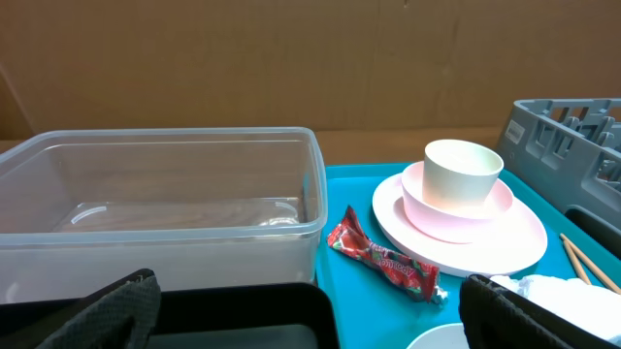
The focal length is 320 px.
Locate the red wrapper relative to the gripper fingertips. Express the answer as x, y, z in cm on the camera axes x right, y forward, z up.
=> [8.8, 17.6, -5.2]
